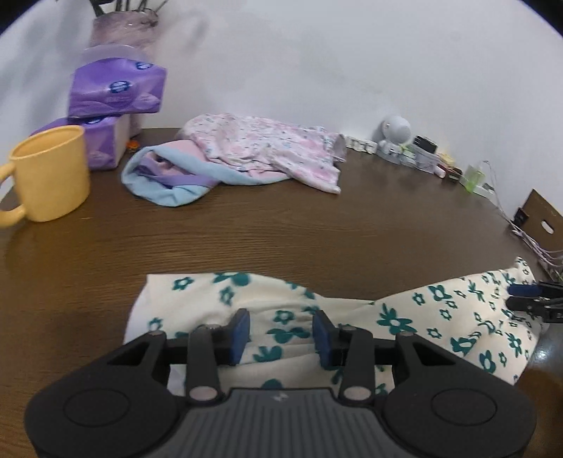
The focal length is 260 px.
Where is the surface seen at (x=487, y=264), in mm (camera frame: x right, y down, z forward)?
(350, 15, 345)

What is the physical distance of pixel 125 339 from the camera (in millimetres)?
130

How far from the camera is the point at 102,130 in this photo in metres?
0.238

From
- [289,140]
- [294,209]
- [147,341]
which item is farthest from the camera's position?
[289,140]

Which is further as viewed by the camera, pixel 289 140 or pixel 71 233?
pixel 289 140

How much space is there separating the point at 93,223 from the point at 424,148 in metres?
0.844

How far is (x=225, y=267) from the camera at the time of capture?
20.8 centimetres

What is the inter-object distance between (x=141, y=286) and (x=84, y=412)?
14.3 centimetres

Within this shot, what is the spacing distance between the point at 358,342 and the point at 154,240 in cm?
19.1

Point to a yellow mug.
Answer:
(50, 173)

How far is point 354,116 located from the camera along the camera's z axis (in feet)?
1.971

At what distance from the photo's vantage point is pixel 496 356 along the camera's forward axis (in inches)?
6.61

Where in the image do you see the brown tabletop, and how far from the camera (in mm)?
(317,228), 284 mm

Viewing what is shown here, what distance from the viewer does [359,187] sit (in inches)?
16.38

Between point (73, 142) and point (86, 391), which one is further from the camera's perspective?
point (73, 142)

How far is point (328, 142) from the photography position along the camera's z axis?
0.425 meters

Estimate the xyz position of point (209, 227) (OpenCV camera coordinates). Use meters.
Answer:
(-0.069, -0.027, 0.242)

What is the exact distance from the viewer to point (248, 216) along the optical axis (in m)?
0.270

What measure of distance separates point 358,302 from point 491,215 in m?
0.750
